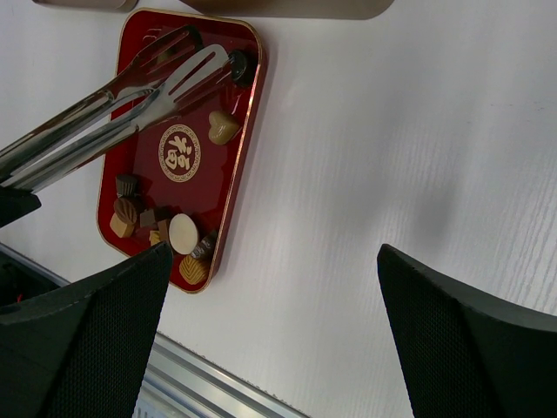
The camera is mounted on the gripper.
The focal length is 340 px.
[request] how far away is the tan heart @ column 224, row 126 from the red tray @ column 205, row 198
Use m. Number only.
[reply] 0.070
[request] Before I do anything, I need to know how wide the tan heart @ column 224, row 126 is. Use m. Number only.
[reply] 0.028
[request] Say how far the chocolate @ column 204, row 250 is from the gold emblem @ column 178, row 147. Use m. Number only.
[reply] 0.104
